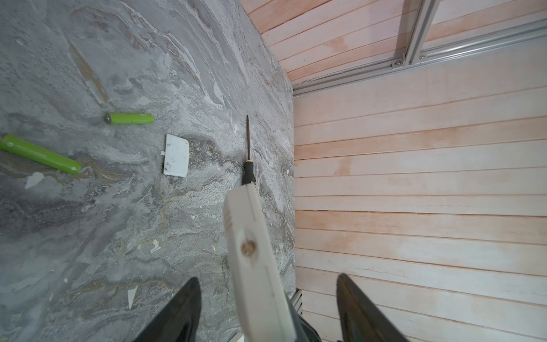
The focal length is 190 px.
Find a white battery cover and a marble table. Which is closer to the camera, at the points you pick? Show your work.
White battery cover: at (177, 160), depth: about 25.0 cm
Marble table: at (88, 236), depth: about 17.1 cm
Comparison: 17.1 < 25.0
Closer: marble table
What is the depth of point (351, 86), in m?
0.696
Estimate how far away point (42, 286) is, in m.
0.144
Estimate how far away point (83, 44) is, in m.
0.172
